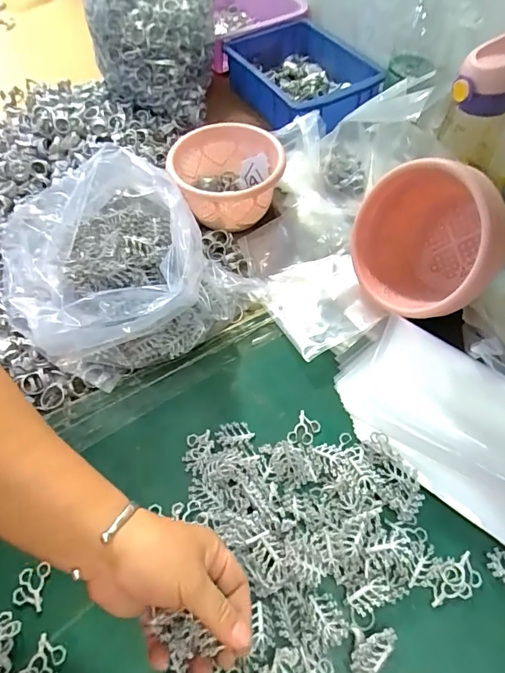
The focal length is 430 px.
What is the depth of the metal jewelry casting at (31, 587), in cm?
36.3
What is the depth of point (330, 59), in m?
0.675
